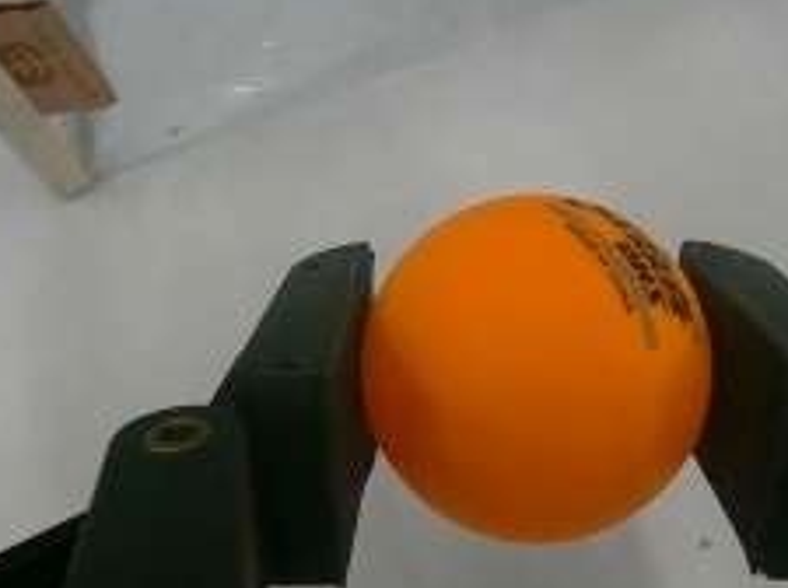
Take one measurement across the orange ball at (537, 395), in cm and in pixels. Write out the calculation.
Real size ≈ 4.1 cm
Opposite edges: (537, 197), (537, 540)
Apparent size = 540 - 197 = 343 px
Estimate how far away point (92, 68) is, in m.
0.164
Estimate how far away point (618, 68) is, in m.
0.189
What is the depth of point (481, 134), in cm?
18.9
